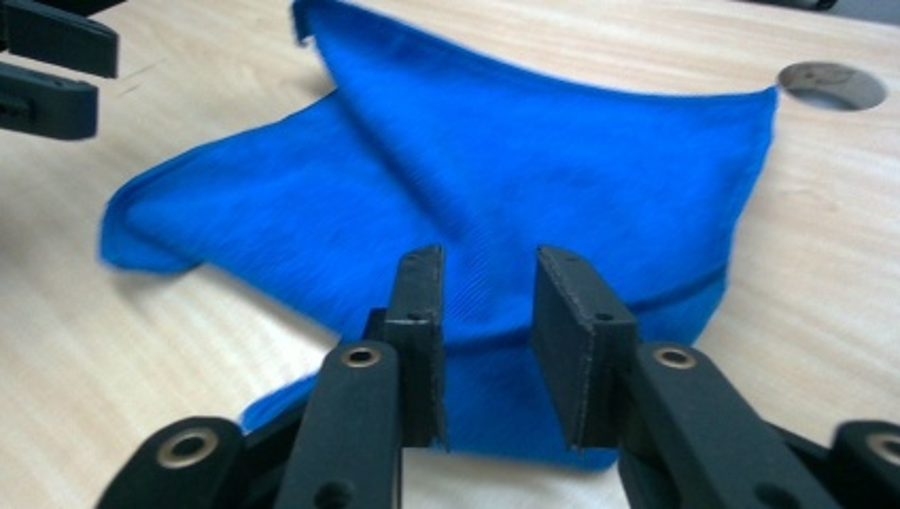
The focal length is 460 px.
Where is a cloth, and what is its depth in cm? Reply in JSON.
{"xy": [478, 168], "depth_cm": 22.8}
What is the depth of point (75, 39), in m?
0.212
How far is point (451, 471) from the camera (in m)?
0.144
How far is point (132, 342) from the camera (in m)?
0.186
